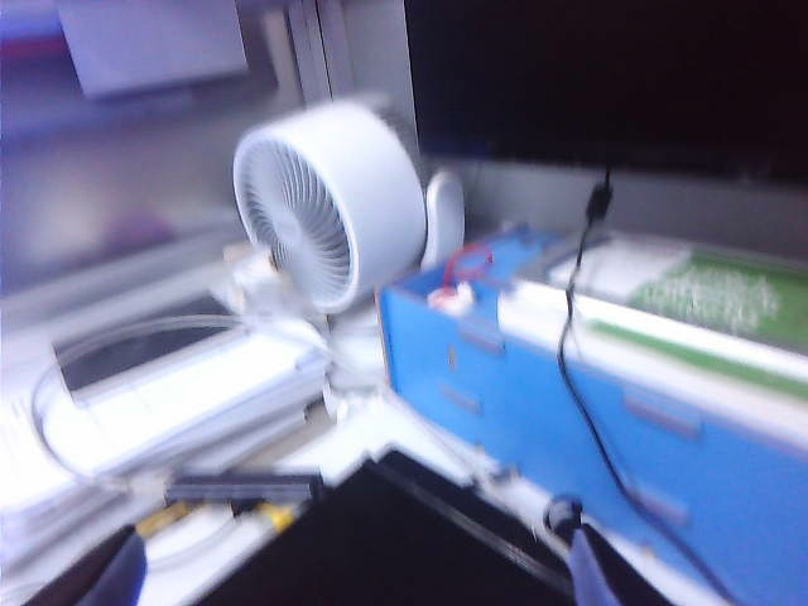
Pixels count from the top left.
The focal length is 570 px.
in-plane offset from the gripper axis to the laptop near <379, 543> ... left 1 centimetre; down 23 centimetres
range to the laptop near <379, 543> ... 35 centimetres
